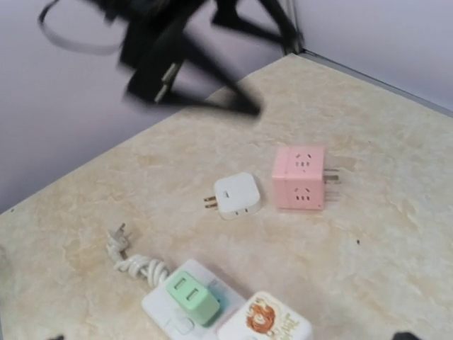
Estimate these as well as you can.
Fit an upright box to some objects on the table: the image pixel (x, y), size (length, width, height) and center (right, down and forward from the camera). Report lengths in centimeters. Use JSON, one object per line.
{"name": "pink cube socket", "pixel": [298, 180], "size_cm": [6.0, 5.4, 6.0], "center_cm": [9.3, 1.4, 44.4]}
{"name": "white plug adapter", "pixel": [238, 195], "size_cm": [6.7, 6.2, 1.6], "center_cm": [1.0, 3.8, 47.9]}

